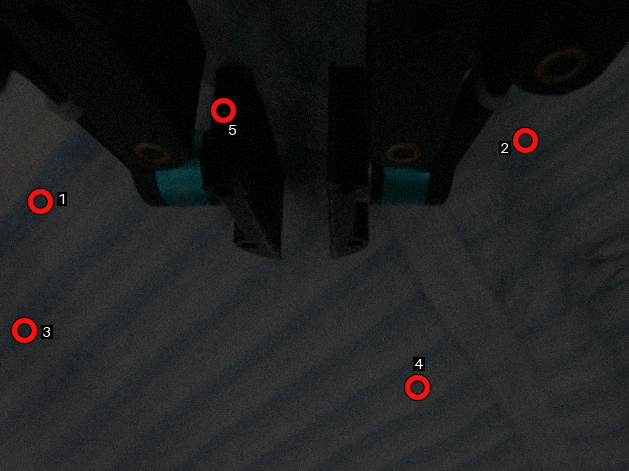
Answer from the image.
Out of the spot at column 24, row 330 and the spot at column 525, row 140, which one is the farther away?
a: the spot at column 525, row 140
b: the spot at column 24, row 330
b
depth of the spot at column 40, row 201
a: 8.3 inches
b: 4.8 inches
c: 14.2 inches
b
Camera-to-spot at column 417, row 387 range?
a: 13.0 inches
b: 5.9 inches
b
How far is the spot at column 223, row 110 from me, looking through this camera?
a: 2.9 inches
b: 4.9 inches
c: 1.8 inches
a
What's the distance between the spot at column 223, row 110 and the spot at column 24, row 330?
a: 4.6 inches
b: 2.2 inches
a
